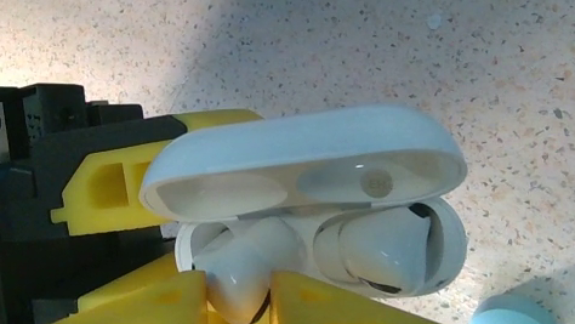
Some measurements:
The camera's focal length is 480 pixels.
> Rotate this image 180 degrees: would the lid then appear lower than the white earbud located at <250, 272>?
yes
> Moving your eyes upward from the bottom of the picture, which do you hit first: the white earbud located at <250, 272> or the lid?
the white earbud
